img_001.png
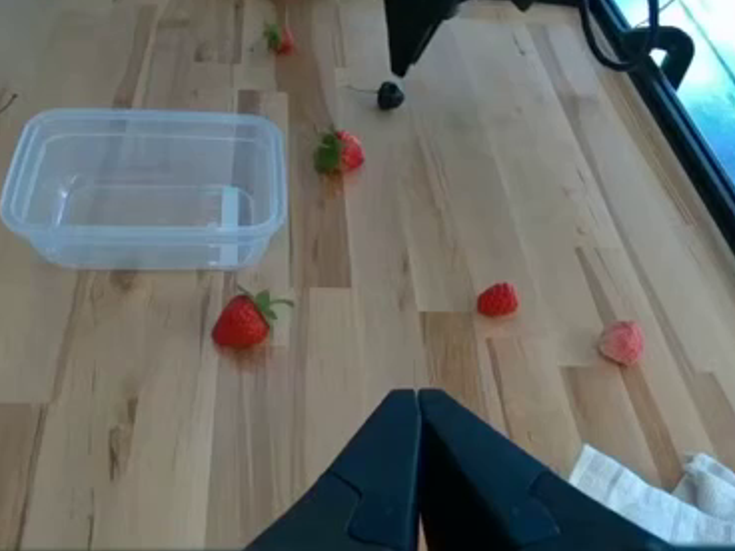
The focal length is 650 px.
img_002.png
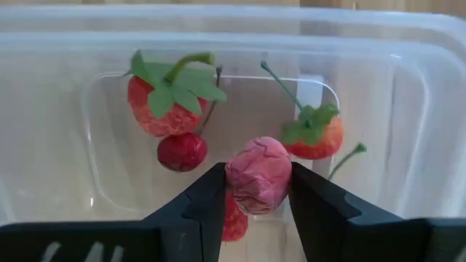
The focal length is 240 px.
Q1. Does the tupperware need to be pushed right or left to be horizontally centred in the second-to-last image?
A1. right

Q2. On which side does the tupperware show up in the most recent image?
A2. right

